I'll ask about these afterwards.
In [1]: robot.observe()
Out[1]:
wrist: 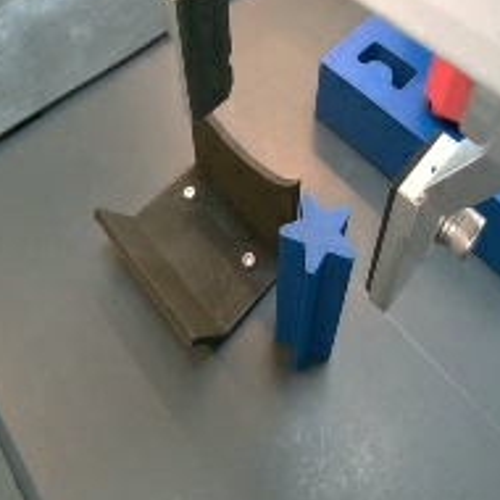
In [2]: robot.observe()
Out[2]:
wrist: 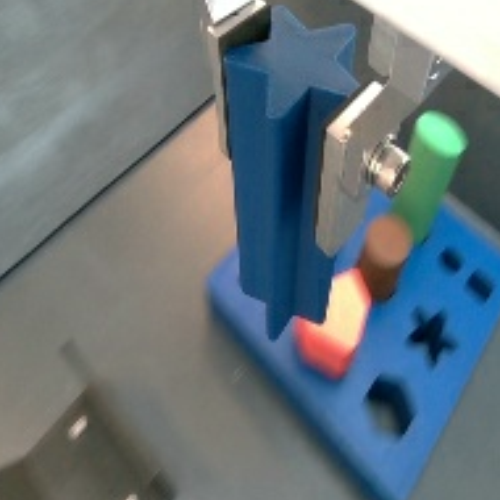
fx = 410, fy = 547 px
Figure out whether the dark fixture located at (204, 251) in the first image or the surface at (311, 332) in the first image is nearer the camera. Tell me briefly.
The surface at (311, 332) in the first image is closer.
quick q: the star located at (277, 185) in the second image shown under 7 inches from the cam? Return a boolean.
True
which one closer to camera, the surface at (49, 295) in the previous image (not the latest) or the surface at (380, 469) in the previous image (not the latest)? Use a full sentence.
I'd say the surface at (380, 469) in the previous image (not the latest).
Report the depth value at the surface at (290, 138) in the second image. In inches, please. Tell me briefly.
Roughly 4.9 inches.
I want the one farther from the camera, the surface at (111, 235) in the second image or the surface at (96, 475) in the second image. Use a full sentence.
My answer is the surface at (111, 235) in the second image.
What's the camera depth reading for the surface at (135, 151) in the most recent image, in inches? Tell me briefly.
It's 21.2 inches away.
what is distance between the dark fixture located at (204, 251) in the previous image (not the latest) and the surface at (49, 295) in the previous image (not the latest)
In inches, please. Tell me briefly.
About 5.0 inches apart.
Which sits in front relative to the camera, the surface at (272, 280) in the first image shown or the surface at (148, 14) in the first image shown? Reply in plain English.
The surface at (272, 280) in the first image shown, it seems.
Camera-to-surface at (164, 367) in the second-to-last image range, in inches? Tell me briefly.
About 12.0 inches.
